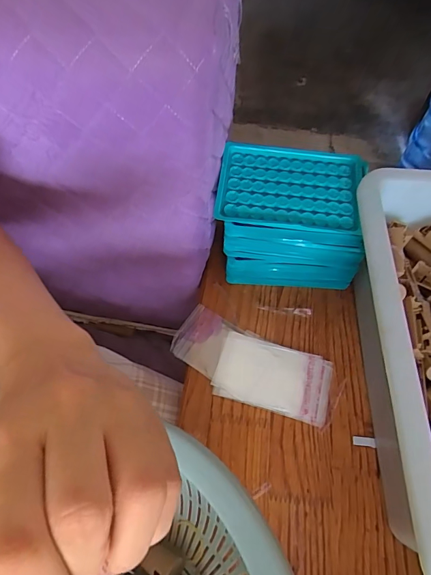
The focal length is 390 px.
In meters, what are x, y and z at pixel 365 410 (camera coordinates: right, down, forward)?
(0.140, 0.114, 0.365)

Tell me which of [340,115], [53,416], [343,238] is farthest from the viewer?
[340,115]

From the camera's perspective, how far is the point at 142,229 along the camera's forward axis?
36.6cm

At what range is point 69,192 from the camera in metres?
0.345

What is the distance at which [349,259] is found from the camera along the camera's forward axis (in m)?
0.361

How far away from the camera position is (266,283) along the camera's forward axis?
417 mm

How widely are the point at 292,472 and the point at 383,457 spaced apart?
81 mm

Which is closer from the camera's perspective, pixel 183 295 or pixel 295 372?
pixel 295 372

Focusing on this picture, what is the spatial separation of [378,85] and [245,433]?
1.352 meters

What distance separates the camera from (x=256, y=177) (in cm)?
36.5

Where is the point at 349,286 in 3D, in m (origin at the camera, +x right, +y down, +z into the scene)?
(0.143, -0.001, 0.417)

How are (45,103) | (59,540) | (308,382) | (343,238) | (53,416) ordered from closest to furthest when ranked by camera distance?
1. (59,540)
2. (53,416)
3. (45,103)
4. (343,238)
5. (308,382)

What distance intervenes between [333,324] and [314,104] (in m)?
1.129

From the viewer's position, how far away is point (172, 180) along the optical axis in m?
0.318

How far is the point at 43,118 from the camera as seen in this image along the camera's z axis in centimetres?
29.4

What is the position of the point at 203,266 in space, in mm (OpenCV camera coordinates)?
(-13, -23, 426)

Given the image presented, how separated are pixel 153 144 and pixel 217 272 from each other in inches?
6.75

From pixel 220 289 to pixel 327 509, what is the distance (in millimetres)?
227

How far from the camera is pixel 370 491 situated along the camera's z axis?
1.085ft

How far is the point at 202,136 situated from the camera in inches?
11.52

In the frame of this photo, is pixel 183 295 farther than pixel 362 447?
Yes

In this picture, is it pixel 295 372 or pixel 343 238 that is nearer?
pixel 343 238

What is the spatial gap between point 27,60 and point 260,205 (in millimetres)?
206
